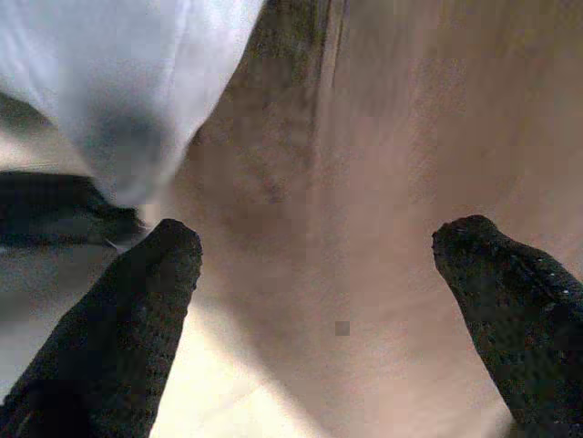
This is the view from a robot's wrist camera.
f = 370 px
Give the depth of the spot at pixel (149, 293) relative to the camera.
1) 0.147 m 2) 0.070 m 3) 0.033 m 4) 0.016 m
2)
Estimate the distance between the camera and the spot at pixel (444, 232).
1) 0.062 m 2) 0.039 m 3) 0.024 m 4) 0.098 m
4)
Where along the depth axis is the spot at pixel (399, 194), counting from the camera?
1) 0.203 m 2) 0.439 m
1)
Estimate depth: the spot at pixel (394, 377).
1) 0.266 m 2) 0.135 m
1)
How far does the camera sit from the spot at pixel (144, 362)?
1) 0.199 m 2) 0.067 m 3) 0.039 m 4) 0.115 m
2)
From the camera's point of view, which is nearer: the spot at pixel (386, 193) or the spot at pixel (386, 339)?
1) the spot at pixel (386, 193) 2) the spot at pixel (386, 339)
1)
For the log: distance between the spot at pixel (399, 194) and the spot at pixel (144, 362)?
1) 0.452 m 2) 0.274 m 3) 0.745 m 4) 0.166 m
4)
